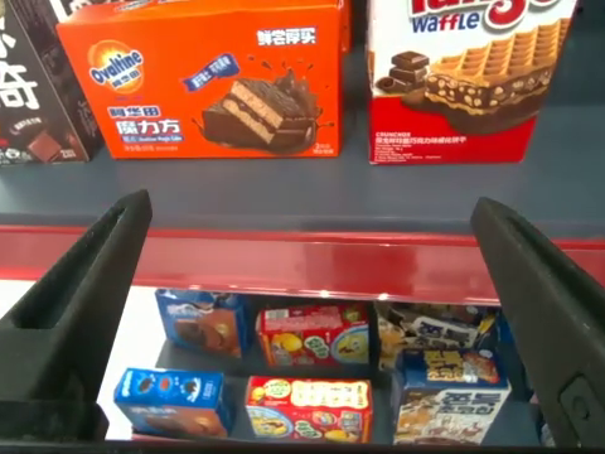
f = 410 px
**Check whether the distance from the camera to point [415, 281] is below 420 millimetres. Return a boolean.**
true

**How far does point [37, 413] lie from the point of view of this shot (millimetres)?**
I'd say 61 millimetres.

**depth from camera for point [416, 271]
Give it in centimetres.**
Maybe 24.4 centimetres.

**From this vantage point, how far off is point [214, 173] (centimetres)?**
It's about 28.8 centimetres away.

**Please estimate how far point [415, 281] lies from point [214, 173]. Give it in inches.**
About 6.0 inches.

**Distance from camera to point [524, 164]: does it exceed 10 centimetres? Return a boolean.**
true

